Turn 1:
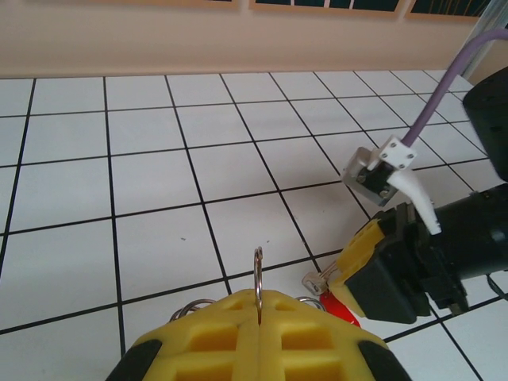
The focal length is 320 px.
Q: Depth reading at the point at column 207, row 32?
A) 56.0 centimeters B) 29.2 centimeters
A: A
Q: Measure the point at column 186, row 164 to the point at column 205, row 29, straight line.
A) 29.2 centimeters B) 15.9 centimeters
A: A
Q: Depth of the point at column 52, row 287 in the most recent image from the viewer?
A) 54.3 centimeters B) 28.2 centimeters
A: B
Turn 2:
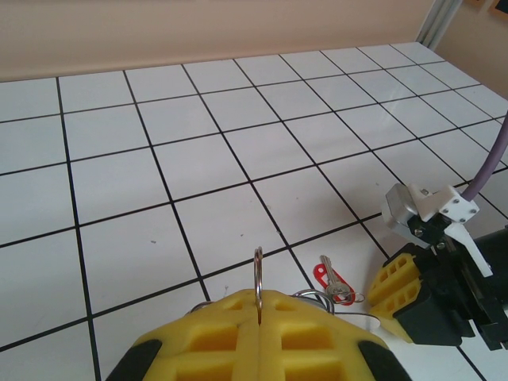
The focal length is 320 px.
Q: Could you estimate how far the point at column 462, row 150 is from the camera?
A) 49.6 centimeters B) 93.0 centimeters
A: A
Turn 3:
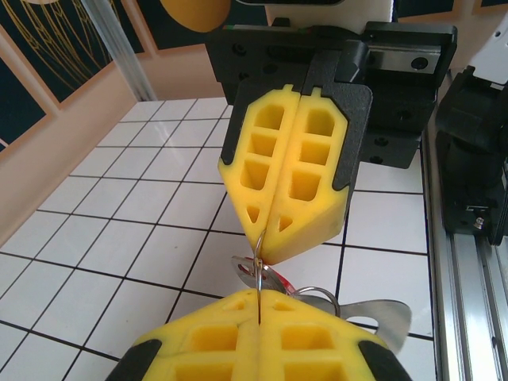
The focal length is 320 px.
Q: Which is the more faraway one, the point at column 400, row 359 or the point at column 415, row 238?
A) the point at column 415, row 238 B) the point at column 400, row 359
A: A
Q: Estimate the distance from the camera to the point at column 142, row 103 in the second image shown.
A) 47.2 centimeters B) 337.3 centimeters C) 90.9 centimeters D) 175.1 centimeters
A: A
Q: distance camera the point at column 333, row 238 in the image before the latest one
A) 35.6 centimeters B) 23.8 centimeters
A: A
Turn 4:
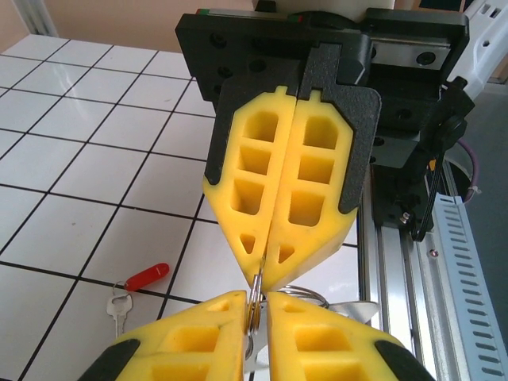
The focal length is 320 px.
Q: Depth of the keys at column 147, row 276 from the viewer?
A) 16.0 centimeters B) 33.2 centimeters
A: B
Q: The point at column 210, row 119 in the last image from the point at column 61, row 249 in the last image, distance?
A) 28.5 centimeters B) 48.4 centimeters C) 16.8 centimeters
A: A
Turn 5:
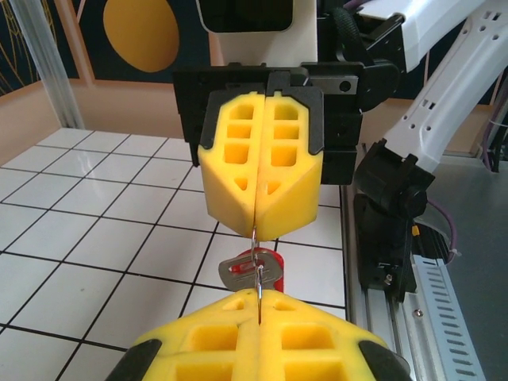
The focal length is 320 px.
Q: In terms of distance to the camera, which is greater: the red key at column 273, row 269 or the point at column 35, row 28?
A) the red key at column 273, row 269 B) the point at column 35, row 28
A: B
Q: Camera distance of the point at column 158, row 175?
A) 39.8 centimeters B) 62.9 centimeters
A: B
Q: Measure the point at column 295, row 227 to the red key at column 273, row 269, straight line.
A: 1.9 centimeters
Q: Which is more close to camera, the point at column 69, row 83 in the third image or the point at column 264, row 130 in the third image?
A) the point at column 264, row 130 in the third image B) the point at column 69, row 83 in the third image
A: A
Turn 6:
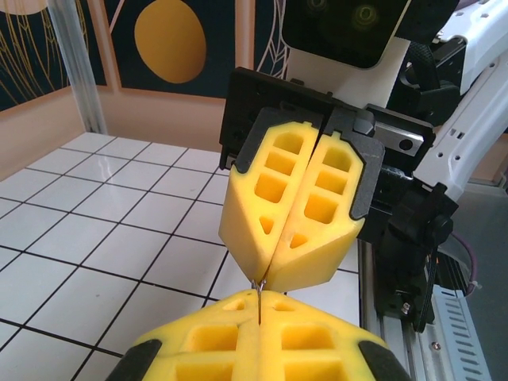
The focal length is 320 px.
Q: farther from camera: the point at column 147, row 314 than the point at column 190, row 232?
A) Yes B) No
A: B
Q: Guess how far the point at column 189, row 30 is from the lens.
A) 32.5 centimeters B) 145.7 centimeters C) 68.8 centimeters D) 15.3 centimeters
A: C
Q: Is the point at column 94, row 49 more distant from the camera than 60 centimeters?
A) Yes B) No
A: A
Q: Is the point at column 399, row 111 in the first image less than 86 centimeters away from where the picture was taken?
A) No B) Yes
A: B
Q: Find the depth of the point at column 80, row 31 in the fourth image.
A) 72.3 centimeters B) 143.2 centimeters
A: A
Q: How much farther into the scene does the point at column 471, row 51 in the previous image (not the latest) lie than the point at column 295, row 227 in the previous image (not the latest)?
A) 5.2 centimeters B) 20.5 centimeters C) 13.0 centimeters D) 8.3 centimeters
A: B
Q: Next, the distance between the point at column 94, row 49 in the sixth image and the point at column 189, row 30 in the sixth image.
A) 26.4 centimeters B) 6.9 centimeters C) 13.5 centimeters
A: A
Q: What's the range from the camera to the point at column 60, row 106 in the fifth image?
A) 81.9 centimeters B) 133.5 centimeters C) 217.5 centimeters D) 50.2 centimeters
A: A
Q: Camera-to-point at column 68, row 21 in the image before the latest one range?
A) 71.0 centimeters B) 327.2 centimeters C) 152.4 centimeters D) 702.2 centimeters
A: A
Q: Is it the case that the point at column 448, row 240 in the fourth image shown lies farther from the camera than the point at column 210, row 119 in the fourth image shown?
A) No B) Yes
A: A
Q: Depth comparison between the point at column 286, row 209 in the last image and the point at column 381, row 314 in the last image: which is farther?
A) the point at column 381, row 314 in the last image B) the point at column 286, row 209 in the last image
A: A
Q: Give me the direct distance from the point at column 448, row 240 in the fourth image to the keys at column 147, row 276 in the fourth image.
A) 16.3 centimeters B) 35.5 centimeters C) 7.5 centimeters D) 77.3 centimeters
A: B
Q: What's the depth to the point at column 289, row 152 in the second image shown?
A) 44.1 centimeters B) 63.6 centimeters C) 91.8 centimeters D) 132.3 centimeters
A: A
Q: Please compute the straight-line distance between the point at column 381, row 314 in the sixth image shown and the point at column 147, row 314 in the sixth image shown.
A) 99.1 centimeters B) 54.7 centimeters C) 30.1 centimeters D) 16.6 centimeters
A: C
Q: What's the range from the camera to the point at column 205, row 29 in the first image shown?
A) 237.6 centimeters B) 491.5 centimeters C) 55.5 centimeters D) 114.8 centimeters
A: C
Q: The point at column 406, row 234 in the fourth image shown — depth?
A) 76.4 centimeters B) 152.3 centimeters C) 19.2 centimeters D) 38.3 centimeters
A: D
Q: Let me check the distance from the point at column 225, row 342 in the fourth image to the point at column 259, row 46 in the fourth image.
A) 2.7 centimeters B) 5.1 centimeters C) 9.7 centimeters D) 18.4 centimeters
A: C
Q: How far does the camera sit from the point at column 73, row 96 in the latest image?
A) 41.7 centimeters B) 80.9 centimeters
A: B
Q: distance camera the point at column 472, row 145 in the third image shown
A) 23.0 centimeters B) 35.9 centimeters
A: B
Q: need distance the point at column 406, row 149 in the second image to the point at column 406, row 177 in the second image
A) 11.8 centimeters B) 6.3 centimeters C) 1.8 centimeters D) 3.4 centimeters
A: B
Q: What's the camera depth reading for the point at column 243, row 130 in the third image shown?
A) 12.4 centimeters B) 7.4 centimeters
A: A
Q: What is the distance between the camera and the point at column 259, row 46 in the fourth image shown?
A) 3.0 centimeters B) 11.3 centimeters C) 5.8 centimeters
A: B
